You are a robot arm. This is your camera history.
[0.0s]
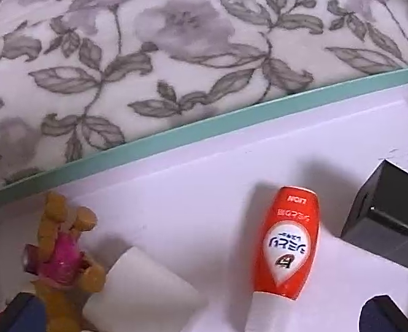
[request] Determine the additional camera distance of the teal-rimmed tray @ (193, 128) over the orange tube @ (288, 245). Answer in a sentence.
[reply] Compared with the orange tube @ (288, 245), the teal-rimmed tray @ (193, 128) is farther from the lens by 2.7 cm.
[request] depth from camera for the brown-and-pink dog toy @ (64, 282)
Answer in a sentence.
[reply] In camera coordinates, the brown-and-pink dog toy @ (64, 282) has a depth of 15.4 cm.
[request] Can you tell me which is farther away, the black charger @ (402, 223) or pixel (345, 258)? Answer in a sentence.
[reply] In terms of distance to the camera, between the black charger @ (402, 223) and pixel (345, 258) the larger belongs to pixel (345, 258).
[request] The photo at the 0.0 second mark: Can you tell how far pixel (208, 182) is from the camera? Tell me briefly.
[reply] The image puts pixel (208, 182) at a depth of 20.4 cm.
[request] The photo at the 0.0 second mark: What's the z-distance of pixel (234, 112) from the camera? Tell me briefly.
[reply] Looking through the camera, pixel (234, 112) is about 19.0 cm away.
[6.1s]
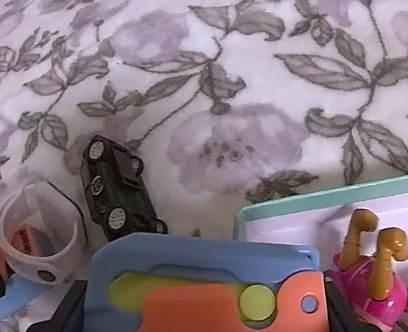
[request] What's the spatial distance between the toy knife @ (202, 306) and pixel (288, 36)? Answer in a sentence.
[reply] As the crow flies, the toy knife @ (202, 306) to pixel (288, 36) is 19.8 cm.
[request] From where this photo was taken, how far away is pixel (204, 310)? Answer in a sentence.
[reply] From where the picture was taken, pixel (204, 310) is about 9.9 cm away.
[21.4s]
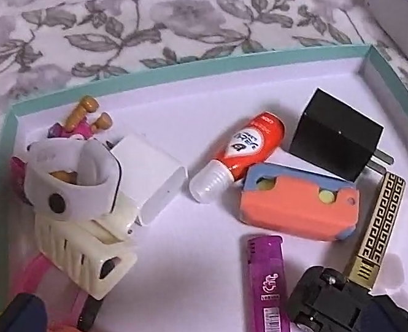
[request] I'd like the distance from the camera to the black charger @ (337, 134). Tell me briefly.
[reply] The black charger @ (337, 134) sits 21.9 cm from the camera.
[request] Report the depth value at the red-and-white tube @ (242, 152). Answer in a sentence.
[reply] Relative to the camera, the red-and-white tube @ (242, 152) sits at a depth of 23.2 cm.
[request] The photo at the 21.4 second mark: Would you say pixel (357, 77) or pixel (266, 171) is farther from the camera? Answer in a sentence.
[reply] Between pixel (357, 77) and pixel (266, 171), the one lying at greater depth is pixel (357, 77).
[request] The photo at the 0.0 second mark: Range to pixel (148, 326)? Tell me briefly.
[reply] Looking through the camera, pixel (148, 326) is about 14.6 cm away.
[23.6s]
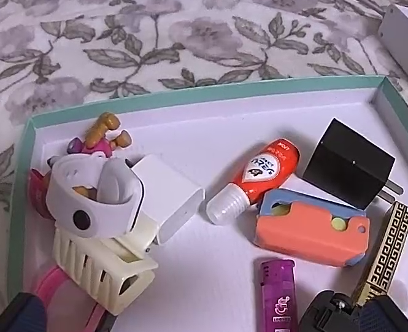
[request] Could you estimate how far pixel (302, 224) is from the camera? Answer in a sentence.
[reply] From where the picture was taken, pixel (302, 224) is about 21.7 cm away.
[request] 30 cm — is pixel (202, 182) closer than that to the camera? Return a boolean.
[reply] true
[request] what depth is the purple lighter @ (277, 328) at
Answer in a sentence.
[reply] Looking through the camera, the purple lighter @ (277, 328) is about 19.1 cm away.
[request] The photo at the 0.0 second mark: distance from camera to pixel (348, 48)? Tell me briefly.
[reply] The z-distance from the camera to pixel (348, 48) is 24.6 cm.
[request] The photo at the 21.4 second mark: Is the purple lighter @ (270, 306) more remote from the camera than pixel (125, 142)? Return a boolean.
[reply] false
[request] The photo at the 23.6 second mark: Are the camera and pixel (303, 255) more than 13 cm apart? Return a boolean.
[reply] true
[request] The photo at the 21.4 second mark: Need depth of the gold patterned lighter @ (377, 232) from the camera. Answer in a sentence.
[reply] Measured from the camera, the gold patterned lighter @ (377, 232) is 19.9 cm away.
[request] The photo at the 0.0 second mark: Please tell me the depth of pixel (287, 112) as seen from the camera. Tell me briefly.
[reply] The depth of pixel (287, 112) is 20.0 cm.
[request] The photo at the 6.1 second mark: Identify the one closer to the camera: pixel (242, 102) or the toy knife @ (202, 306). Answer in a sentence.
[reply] Of pixel (242, 102) and the toy knife @ (202, 306), nearest the camera position is the toy knife @ (202, 306).
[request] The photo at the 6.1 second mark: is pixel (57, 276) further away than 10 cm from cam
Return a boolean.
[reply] true
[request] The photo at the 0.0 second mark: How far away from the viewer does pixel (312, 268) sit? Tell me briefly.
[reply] Pixel (312, 268) sits 17.8 cm from the camera.
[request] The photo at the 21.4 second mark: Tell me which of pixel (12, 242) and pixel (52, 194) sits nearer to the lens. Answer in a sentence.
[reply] Of pixel (12, 242) and pixel (52, 194), the shallower in depth is pixel (52, 194).
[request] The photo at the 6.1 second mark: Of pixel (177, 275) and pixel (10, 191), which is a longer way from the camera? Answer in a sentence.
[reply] Of pixel (177, 275) and pixel (10, 191), the more distant from the viewpoint is pixel (10, 191).
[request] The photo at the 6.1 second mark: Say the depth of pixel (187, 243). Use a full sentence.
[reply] The distance from the camera to pixel (187, 243) comes out to 11.2 cm.
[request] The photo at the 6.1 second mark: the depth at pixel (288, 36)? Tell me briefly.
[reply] In camera coordinates, pixel (288, 36) has a depth of 24.1 cm.
